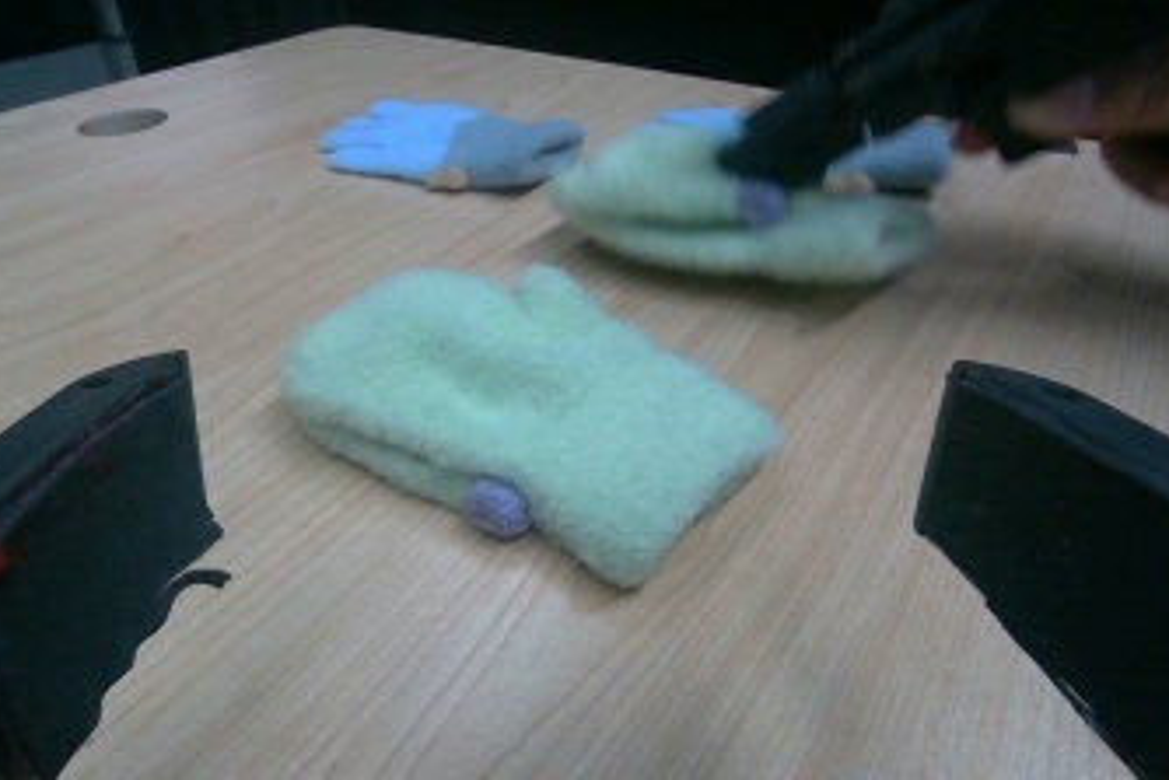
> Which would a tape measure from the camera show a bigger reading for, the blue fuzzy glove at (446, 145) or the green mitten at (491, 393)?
the blue fuzzy glove
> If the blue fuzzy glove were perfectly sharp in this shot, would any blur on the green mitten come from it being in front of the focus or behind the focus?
in front of the focus
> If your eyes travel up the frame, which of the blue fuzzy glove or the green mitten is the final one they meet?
the blue fuzzy glove
